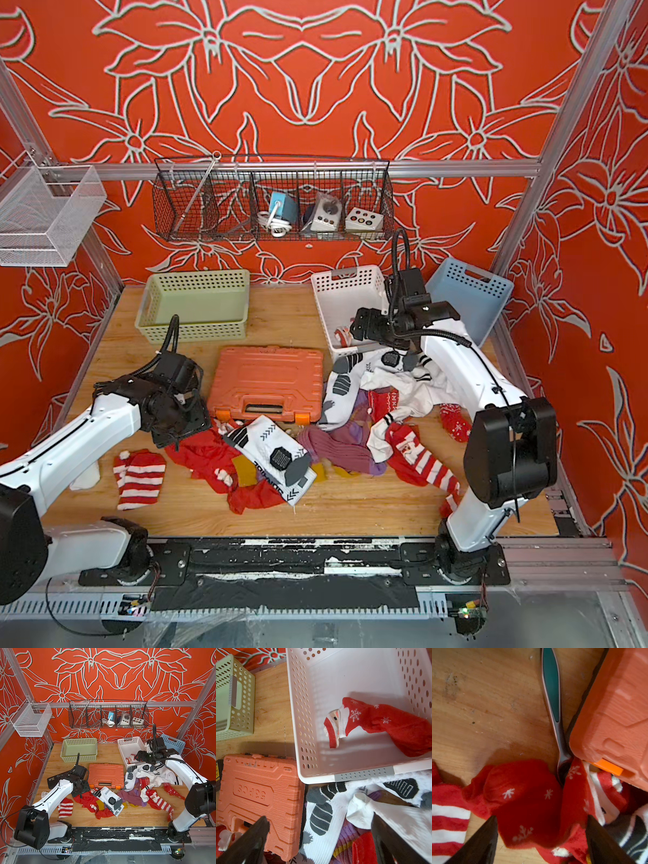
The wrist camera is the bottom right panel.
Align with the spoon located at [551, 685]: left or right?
right
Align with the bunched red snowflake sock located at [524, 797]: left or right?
left
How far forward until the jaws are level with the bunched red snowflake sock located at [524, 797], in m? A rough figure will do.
0.02 m
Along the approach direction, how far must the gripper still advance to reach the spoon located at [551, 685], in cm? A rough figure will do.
8 cm
